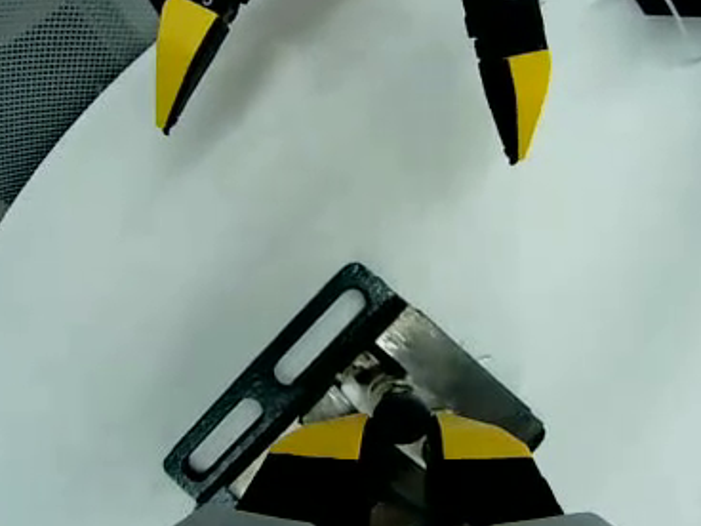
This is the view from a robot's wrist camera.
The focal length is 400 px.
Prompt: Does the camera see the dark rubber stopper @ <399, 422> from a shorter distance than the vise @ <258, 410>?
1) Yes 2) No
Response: 1)

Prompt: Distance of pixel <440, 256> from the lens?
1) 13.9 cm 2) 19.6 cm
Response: 2)

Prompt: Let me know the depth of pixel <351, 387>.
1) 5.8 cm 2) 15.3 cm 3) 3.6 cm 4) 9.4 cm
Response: 2)

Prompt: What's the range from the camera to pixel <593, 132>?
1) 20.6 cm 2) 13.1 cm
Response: 1)

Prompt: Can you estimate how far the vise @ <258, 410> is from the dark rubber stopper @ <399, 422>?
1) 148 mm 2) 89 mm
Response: 2)

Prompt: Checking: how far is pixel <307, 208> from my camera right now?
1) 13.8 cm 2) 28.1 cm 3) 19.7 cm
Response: 3)

